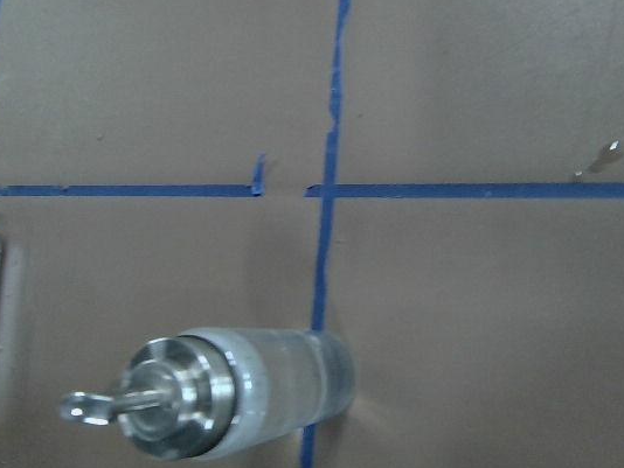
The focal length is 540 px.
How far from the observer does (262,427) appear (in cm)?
25.9

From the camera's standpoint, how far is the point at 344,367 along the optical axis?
1.181 ft

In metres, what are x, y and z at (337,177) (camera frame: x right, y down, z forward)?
(0.019, -0.042, 0.400)

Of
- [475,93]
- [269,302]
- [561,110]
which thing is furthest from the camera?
[269,302]

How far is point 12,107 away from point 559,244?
20.42 inches

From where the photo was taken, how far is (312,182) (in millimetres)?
407

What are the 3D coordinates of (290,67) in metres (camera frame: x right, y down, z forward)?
(-0.017, -0.133, 0.430)

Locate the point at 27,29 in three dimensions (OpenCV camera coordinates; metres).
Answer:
(-0.291, -0.210, 0.556)

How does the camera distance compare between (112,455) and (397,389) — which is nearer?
(397,389)

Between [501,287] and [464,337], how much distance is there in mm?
40

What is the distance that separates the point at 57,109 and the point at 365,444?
413 millimetres

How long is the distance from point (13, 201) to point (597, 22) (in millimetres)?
516

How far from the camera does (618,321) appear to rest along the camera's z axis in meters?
0.317

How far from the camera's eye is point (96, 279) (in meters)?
0.470

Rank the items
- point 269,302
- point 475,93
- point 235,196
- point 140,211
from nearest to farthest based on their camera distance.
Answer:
point 475,93, point 269,302, point 235,196, point 140,211

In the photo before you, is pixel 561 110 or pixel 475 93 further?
pixel 475 93

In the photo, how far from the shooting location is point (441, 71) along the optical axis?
0.382 meters

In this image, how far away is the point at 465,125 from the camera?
36.9 cm

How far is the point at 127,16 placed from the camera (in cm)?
50.5

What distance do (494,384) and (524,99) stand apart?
7.37 inches

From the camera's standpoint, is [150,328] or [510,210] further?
[150,328]

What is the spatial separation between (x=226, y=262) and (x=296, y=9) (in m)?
0.211

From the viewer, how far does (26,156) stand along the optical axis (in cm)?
52.7
